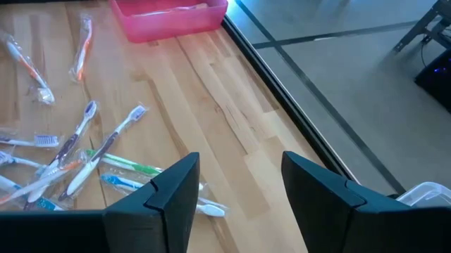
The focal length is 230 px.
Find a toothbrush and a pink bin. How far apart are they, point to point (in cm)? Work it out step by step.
Toothbrush: pixel (138, 112), depth ≈ 40.0 cm
Pink bin: pixel (146, 27), depth ≈ 49.0 cm
Difference in the image plane ≈ 18.7 cm
Depth difference = 49.0 - 40.0 = 9.0 cm
Distance = √(difference in the image plane² + depth difference²) = √(18.7² + 9.0²) = 20.8 cm
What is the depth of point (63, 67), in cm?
42.9
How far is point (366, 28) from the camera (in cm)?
263.9
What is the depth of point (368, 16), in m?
2.809
